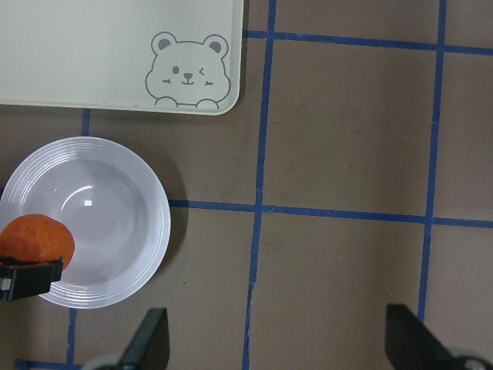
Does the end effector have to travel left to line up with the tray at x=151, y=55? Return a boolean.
True
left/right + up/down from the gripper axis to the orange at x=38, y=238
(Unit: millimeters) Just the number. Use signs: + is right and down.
-242, 27
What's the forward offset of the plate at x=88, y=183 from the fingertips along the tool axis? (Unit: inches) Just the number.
12.9
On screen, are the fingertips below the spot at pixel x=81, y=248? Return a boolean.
True
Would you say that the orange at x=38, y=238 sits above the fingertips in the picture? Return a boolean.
True
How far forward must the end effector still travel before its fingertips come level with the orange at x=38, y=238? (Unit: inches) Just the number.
9.1
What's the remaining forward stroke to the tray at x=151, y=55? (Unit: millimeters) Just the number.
352
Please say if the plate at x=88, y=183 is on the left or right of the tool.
left
